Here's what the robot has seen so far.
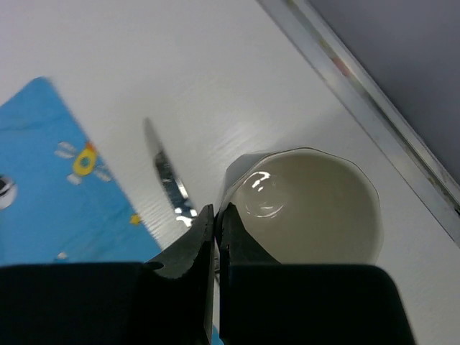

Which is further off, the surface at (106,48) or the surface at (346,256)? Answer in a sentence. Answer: Between the surface at (346,256) and the surface at (106,48), the one that lies farther from the camera is the surface at (106,48).
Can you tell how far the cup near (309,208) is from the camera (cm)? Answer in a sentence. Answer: Relative to the camera, the cup near (309,208) sits at a depth of 19.0 centimetres.
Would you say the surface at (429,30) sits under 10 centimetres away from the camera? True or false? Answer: false
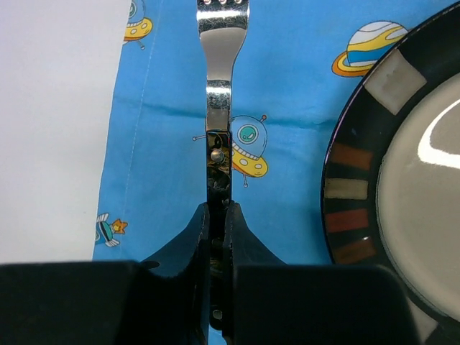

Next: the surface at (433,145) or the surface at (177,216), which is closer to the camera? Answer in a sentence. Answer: Between the surface at (433,145) and the surface at (177,216), the one closer to the camera is the surface at (433,145).
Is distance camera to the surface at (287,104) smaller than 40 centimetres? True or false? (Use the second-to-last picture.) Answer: true
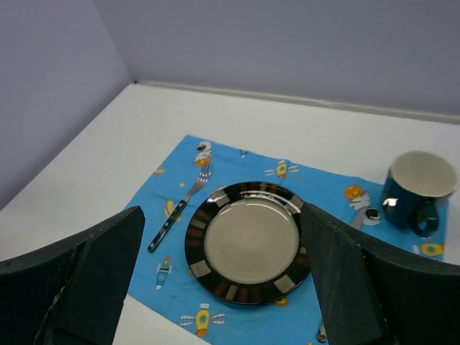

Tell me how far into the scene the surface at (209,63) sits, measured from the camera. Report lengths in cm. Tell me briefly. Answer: The depth of the surface at (209,63) is 76.6 centimetres.
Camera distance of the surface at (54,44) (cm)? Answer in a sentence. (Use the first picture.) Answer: From the look of it, the surface at (54,44) is 30.3 centimetres from the camera.
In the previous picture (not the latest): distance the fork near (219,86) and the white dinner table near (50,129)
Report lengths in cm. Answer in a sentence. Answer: The direct distance between the fork near (219,86) and the white dinner table near (50,129) works out to 18.6 centimetres.
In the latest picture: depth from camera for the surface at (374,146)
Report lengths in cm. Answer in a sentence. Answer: From the lens, the surface at (374,146) is about 57.4 centimetres away.
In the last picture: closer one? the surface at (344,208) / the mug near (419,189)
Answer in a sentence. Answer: Comparing the surface at (344,208) with the mug near (419,189), the nearer to the camera is the mug near (419,189).
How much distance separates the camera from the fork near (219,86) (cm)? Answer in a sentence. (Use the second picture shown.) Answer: The z-distance from the camera to the fork near (219,86) is 13.1 centimetres.
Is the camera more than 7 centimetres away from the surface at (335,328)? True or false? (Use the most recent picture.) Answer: true
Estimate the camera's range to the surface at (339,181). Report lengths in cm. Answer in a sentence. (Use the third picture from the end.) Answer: The camera's distance to the surface at (339,181) comes out to 17.6 centimetres.
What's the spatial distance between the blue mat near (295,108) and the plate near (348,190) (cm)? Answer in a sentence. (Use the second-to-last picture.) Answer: Taking depth into account, the blue mat near (295,108) and the plate near (348,190) are 6.4 centimetres apart.
